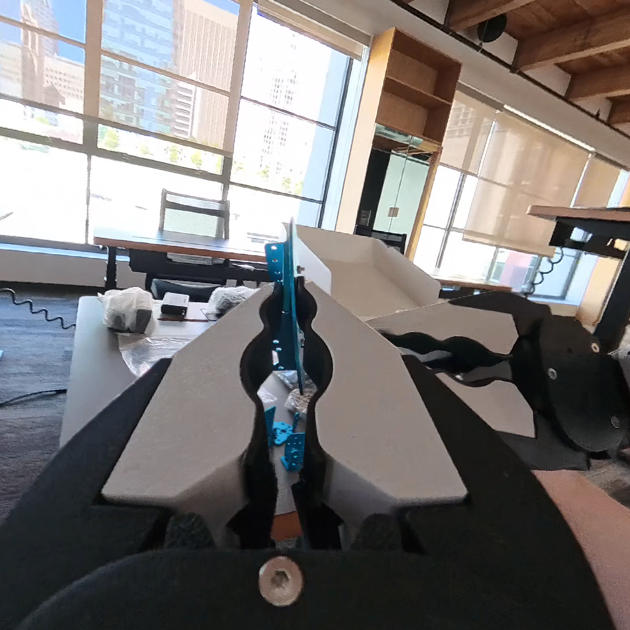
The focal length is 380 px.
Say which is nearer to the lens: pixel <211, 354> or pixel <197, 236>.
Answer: pixel <211, 354>
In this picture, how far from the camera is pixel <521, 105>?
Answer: about 5.08m
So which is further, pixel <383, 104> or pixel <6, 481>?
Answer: pixel <383, 104>
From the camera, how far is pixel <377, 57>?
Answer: about 3.72m
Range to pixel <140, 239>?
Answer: about 1.60m
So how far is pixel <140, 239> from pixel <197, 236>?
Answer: about 0.63m
